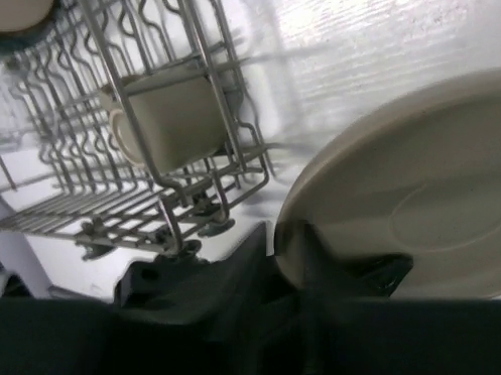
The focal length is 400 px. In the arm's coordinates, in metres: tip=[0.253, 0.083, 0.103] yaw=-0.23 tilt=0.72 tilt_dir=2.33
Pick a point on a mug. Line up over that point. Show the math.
Mug: pixel (169, 123)
Spot straight below the gripper: (284, 230)
Offset right in the image ≈ -0.119 m
Offset up in the image ≈ 0.005 m
Image right, in the arm's axes = (cos(yaw), sin(yaw)) = (cos(-0.23), sin(-0.23)) = (0.974, -0.228)
Image up, in the arm's axes = (-sin(yaw), cos(yaw)) = (0.228, 0.974)
Move = offset right · image right + offset up · image up = -0.119 · (0.974, -0.228) + 0.005 · (0.228, 0.974) = (-0.115, 0.032) m
Target = tip + move = (0.253, 0.083) + (-0.115, 0.032) = (0.138, 0.115) m
Distance to move = √((-0.115)² + 0.032²) = 0.119 m
Lined up before moving (within 0.02 m)? 0.119 ≥ 0.02, so no
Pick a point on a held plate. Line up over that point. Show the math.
Held plate: pixel (452, 183)
Spot straight below the gripper: (284, 230)
Offset right in the image ≈ 0.046 m
Offset up in the image ≈ 0.016 m
Image right, in the arm's axes = (cos(yaw), sin(yaw)) = (cos(-0.23), sin(-0.23)) = (0.974, -0.228)
Image up, in the arm's axes = (-sin(yaw), cos(yaw)) = (0.228, 0.974)
Move = offset right · image right + offset up · image up = 0.046 · (0.974, -0.228) + 0.016 · (0.228, 0.974) = (0.048, 0.005) m
Target = tip + move = (0.253, 0.083) + (0.048, 0.005) = (0.301, 0.088) m
Distance to move = √(0.048² + 0.005²) = 0.048 m
Lined up before moving (within 0.02 m)? 0.048 ≥ 0.02, so no
